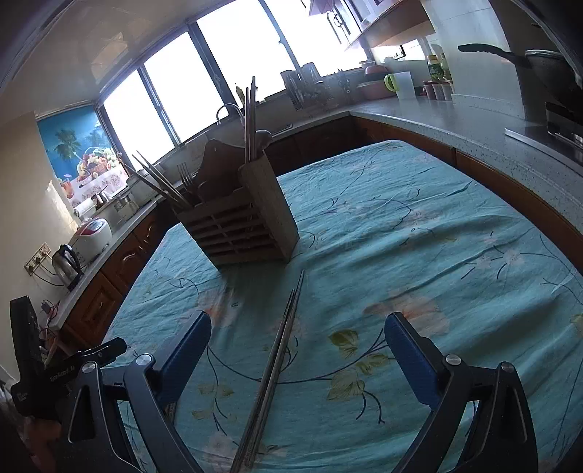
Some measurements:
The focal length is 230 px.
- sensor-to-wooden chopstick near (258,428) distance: 13.9 centimeters
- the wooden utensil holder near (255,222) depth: 26.8 centimeters
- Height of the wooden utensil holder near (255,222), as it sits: 12.4 centimeters
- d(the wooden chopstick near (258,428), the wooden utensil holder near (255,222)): 22.2 centimeters
